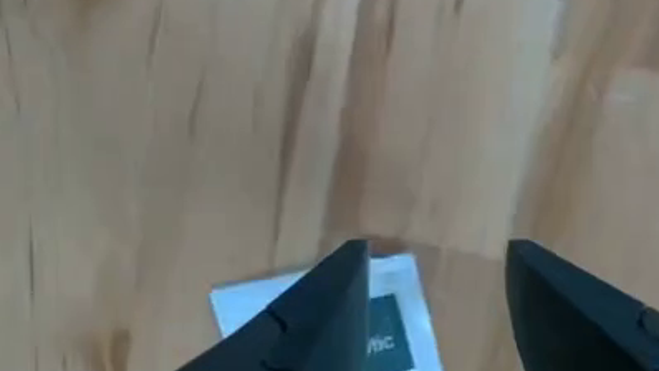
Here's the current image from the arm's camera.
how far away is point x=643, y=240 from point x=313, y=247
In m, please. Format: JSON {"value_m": 0.088}
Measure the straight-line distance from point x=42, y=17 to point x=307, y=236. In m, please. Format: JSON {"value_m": 0.089}
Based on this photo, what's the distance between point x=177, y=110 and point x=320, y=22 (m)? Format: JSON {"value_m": 0.044}
